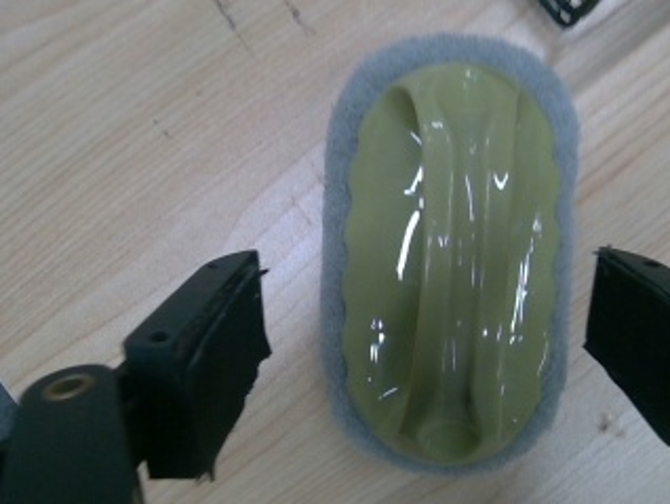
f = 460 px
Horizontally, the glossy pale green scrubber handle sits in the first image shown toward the right.
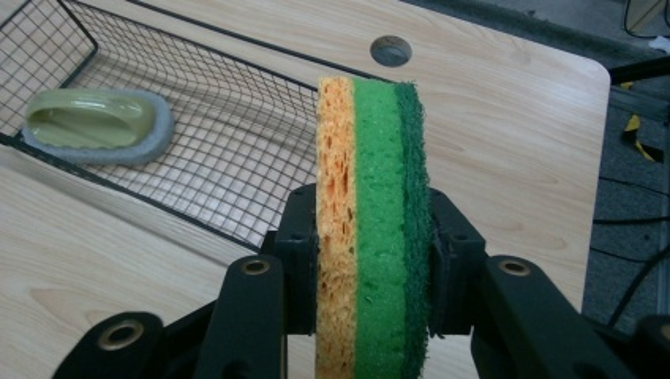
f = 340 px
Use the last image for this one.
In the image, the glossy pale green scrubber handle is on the left.
